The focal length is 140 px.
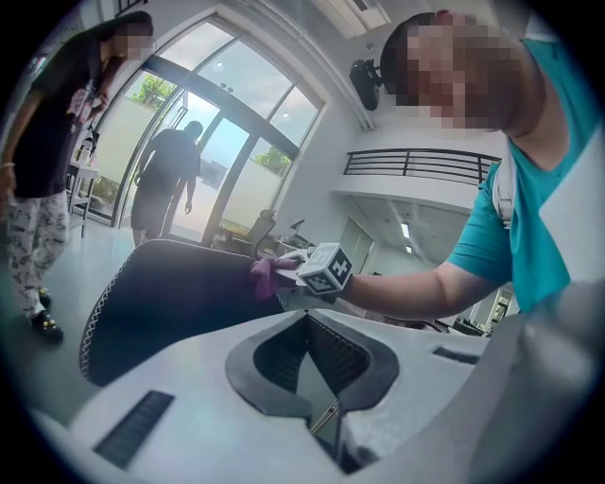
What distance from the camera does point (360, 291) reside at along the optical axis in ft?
0.934

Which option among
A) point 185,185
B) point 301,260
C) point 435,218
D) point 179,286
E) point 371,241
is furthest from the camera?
point 371,241

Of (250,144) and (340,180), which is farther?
(340,180)

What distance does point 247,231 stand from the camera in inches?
107.99

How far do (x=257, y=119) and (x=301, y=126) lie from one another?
43.71 inches

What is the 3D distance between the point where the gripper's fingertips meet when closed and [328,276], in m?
0.134

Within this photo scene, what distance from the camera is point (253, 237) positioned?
195.1 centimetres

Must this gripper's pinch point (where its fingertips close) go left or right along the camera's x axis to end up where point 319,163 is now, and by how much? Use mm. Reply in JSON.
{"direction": "right", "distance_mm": 368}

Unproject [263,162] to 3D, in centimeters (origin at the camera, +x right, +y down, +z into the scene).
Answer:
(-81.2, -155.4, 259.0)

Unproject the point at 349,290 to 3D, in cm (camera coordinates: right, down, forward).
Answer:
(9.9, 11.1, 29.3)

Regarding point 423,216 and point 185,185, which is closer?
point 185,185

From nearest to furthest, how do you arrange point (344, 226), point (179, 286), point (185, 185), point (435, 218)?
point (179, 286)
point (185, 185)
point (435, 218)
point (344, 226)

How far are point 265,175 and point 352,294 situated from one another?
2.931 metres

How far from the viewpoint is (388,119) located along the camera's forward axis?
9.743ft

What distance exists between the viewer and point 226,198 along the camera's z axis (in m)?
2.315

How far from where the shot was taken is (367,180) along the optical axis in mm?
2869

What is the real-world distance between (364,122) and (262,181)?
3439 mm

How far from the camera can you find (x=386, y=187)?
2542mm

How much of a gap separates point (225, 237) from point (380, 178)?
10.561 feet

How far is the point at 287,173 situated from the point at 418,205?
9.817ft

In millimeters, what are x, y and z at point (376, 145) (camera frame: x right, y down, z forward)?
(1896, -2473, 3086)

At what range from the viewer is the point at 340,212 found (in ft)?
13.124

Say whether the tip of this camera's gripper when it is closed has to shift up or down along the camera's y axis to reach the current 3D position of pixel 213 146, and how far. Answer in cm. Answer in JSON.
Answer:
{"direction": "up", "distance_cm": 164.4}

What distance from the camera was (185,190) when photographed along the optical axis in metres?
1.854

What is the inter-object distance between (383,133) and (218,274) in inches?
183.27

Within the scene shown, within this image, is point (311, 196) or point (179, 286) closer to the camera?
point (179, 286)

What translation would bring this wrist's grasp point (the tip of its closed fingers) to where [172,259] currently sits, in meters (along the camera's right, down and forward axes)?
(-0.235, -0.019, 0.084)
